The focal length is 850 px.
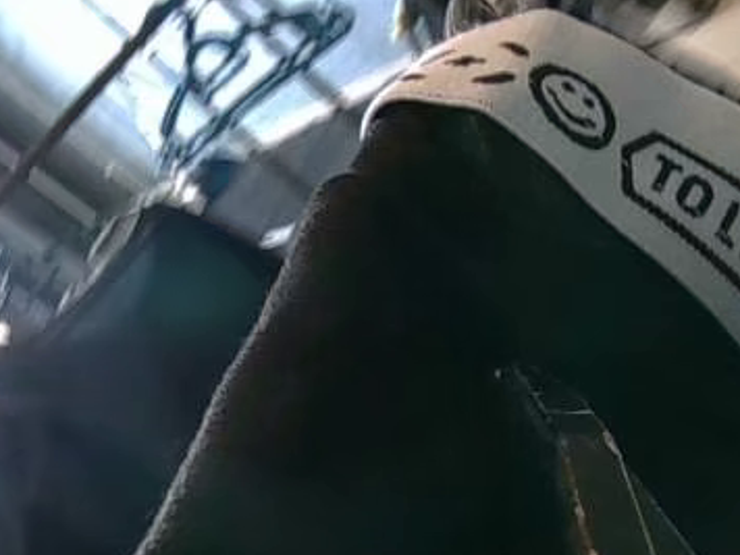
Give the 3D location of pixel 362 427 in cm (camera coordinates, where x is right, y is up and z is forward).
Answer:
(-0.1, -1.7, 9.6)

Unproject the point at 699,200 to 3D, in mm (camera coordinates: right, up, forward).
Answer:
(46, 11, 116)

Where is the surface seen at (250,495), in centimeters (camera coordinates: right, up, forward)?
(-1.2, -2.3, 8.7)

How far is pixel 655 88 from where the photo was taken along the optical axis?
0.115 metres

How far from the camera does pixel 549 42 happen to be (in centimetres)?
11.7

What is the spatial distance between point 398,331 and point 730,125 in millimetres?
54

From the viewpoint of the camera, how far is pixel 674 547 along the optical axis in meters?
0.077

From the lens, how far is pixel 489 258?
0.116 m

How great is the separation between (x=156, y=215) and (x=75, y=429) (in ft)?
0.729

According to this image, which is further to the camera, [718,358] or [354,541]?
[718,358]

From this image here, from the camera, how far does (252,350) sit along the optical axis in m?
0.102

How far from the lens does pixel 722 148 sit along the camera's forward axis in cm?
11.4

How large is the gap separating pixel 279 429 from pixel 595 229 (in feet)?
0.178

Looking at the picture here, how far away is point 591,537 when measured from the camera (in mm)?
76

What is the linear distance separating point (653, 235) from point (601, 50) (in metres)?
0.027

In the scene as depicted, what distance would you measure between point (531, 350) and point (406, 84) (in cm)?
4.2

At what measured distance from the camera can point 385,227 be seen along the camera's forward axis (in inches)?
4.29

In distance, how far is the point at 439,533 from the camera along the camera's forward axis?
0.301ft

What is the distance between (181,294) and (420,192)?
0.754 meters
